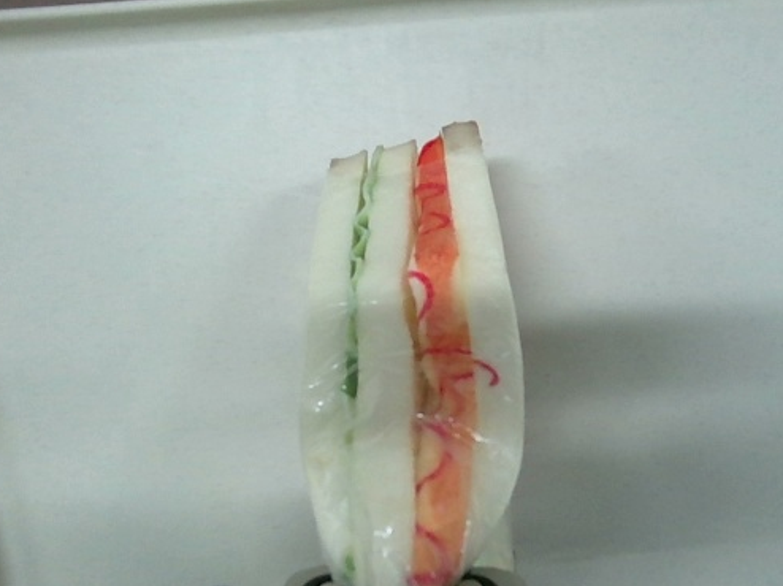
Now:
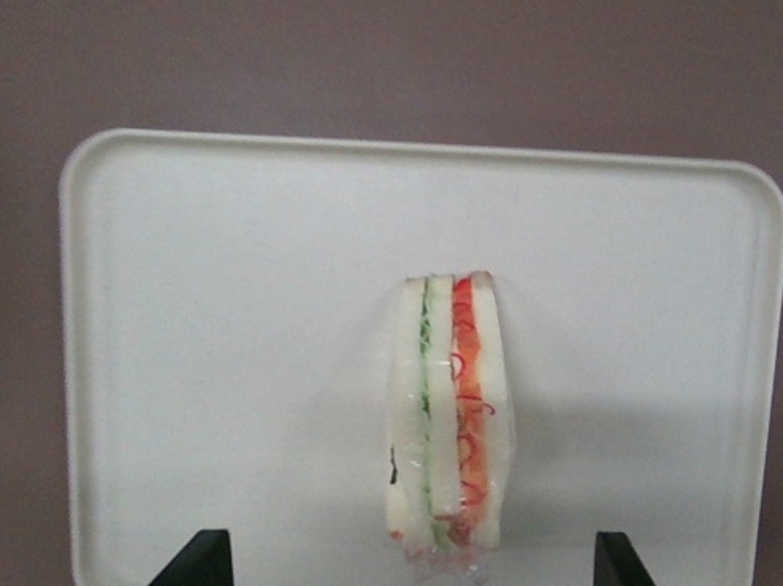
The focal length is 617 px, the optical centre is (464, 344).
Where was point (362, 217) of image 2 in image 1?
[310, 115]
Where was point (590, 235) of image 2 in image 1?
[660, 99]
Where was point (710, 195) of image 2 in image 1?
out of view
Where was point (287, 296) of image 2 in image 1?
[219, 249]
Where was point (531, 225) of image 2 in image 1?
[568, 95]
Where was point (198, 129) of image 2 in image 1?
[43, 7]
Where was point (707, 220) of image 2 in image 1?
out of view
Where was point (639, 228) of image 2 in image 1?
[736, 79]
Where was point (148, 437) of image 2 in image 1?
[60, 471]
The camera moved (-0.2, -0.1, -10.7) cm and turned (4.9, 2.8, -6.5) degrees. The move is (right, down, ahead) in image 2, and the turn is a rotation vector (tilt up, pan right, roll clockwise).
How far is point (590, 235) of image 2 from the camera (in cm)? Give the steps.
In image 1: (660, 99)
Lens distortion: small
Without the rotation = (660, 99) rotated by (-4.9, -2.8, 6.5) degrees = (645, 182)
Disparity in x = 645 - 590 = 55 px
Pixels from centre = 645 - 464 = 181 px
Depth = (focal length * move right - pixels from centre * move ahead) / disparity = (617 * (-0.2) - 181 * (-10.7)) / 55 = (-123.4 - (-1936.7)) / 55 = 1813.3 / 55 = 33.0 cm
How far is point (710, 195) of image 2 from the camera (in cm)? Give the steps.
In image 1: out of view, so can't triangulate
Depth by eye ~ 32.8 cm
